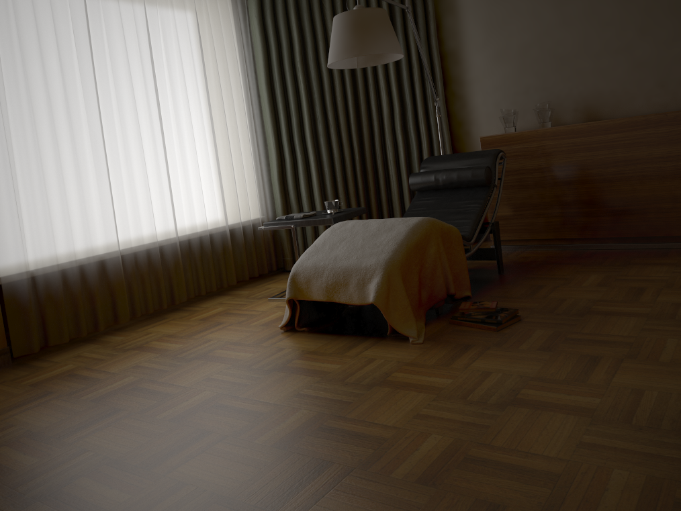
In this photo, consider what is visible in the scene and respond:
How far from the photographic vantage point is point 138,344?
131 inches

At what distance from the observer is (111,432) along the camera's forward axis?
222 centimetres

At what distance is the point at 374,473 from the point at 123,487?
2.45 feet

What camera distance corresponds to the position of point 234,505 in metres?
1.65

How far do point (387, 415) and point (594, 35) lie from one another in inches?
140

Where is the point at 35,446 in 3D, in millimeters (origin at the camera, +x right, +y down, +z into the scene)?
(-1086, 676, 2186)

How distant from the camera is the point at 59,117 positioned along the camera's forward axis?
3.38 meters

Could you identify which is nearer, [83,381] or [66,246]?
[83,381]

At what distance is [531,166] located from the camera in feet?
14.2

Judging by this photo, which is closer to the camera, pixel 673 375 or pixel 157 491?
pixel 157 491

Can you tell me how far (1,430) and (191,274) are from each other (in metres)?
1.89

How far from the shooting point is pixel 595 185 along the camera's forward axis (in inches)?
162

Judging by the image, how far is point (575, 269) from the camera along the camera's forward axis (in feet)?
12.2

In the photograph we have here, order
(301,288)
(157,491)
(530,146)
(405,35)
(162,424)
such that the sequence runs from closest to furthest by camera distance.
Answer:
(157,491) → (162,424) → (301,288) → (530,146) → (405,35)

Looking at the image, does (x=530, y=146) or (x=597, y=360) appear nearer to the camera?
(x=597, y=360)

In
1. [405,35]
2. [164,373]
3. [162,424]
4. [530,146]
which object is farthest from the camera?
[405,35]

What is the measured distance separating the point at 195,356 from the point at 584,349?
1780 millimetres

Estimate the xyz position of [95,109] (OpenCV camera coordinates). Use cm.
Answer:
(-148, -88, 352)

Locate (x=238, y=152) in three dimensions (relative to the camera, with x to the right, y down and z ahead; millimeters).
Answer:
(-780, -787, 4490)

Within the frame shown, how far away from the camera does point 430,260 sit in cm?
304

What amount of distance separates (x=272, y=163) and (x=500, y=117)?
5.98ft

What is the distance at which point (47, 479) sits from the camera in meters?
1.93

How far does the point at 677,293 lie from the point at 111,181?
128 inches
